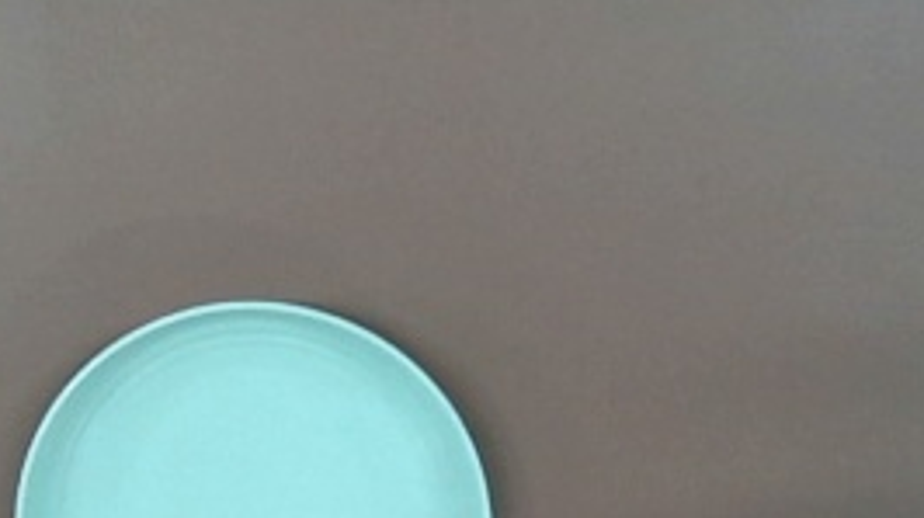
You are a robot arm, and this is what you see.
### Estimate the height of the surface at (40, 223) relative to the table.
Roughly 0.000 meters

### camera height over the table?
Roughly 0.567 meters

